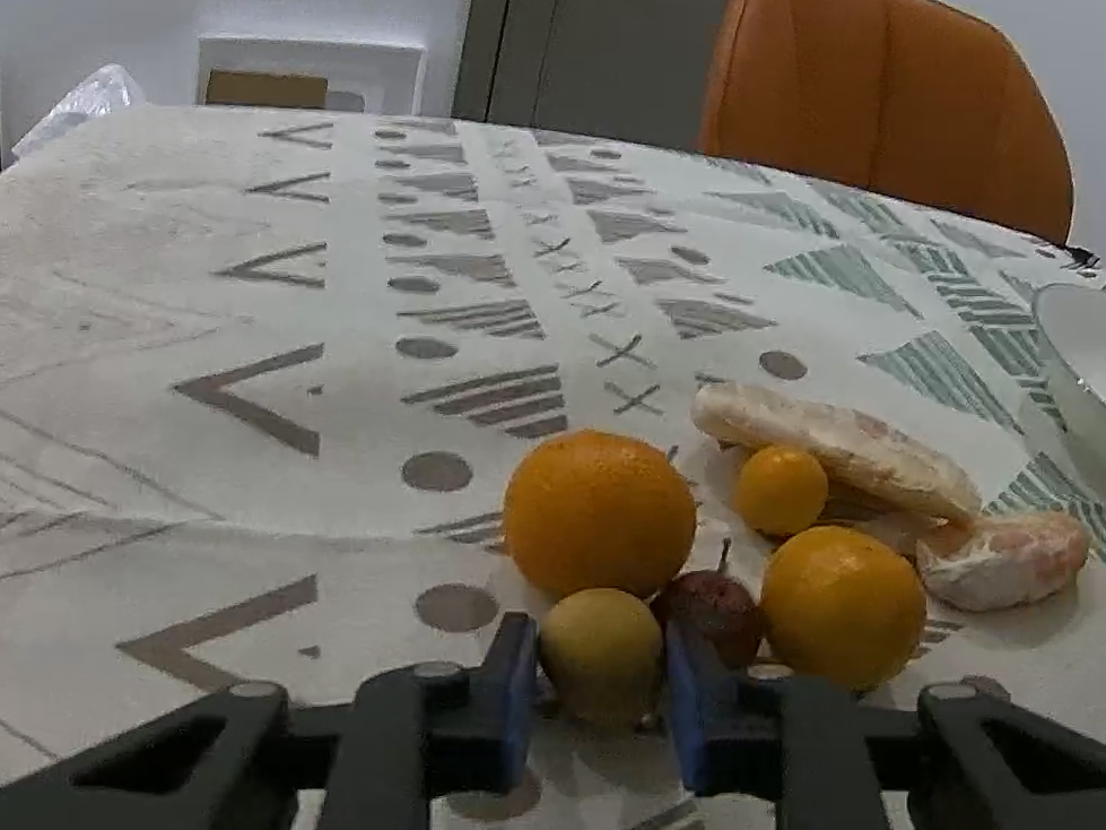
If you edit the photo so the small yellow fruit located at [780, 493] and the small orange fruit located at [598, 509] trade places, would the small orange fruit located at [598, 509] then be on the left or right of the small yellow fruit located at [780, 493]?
right

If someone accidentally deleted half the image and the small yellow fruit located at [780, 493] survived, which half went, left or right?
left

